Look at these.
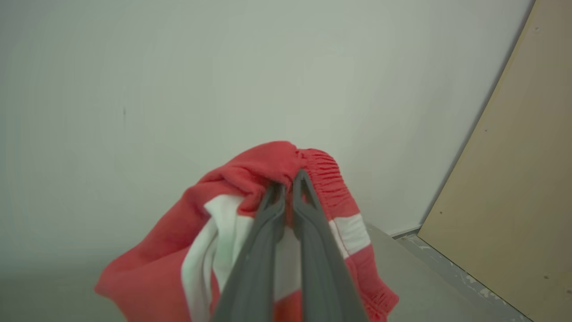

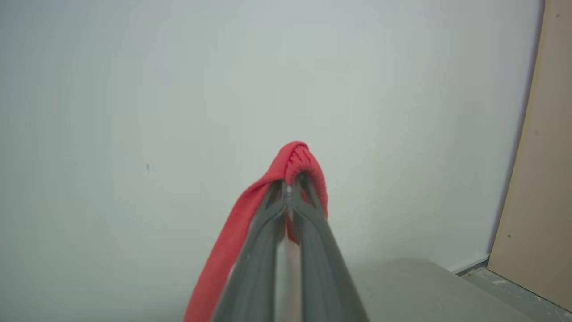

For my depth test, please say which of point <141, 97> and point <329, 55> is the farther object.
point <329, 55>
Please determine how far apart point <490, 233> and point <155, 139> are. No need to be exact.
1396 mm
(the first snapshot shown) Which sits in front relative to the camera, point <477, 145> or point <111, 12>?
point <111, 12>
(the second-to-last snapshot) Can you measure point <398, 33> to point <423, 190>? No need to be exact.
808 mm
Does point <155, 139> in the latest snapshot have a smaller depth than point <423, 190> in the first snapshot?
yes
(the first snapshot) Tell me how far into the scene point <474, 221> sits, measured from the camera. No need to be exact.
983 mm
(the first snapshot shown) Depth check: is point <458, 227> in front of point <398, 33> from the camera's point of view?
no
